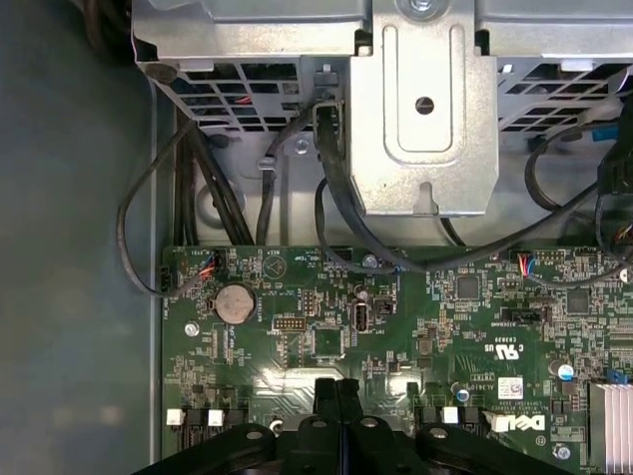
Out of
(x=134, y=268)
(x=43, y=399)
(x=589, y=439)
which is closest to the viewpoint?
(x=43, y=399)

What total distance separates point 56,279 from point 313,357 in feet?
0.412

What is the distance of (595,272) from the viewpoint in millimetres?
208

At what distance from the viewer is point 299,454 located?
9.3cm

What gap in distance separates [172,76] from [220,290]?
10.5cm

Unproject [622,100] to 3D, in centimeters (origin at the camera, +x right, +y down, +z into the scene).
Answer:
(13.0, -5.8, 16.8)

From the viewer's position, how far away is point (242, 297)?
0.203 m

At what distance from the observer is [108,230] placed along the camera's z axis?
16.2 centimetres

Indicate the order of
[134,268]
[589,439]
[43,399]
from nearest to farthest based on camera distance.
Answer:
[43,399] → [134,268] → [589,439]

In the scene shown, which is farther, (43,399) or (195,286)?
(195,286)

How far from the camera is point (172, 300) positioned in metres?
0.210

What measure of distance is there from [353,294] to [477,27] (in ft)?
0.429

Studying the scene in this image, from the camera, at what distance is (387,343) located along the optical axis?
8.18 inches

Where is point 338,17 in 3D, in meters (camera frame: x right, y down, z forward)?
(0.008, -0.073, 0.132)

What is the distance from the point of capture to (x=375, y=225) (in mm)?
222

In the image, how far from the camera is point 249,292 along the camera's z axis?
204mm

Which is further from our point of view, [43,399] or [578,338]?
[578,338]

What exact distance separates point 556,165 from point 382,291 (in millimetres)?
124

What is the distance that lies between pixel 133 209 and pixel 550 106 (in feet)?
0.642

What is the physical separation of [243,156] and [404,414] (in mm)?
167

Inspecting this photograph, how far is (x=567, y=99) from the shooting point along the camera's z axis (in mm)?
170

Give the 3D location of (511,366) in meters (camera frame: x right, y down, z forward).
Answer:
(0.103, 0.068, 0.207)

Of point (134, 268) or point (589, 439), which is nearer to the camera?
point (134, 268)
